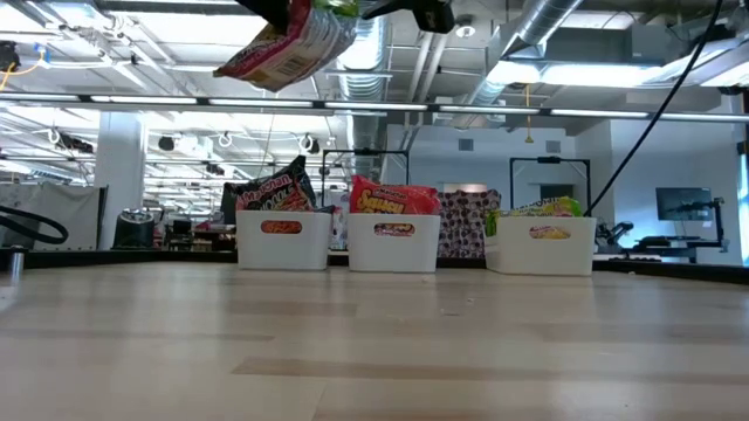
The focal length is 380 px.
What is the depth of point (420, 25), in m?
0.49
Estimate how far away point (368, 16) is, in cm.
42.1
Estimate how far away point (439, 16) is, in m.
0.44
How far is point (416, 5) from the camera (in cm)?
42.6
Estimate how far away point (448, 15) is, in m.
0.45
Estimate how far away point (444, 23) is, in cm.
44.9
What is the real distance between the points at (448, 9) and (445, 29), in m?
0.02
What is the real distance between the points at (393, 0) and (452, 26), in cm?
8.1
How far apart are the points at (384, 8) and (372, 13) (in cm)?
1.4
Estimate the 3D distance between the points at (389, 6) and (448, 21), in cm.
7.9
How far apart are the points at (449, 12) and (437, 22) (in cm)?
3.0
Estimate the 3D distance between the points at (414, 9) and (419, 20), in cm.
3.8
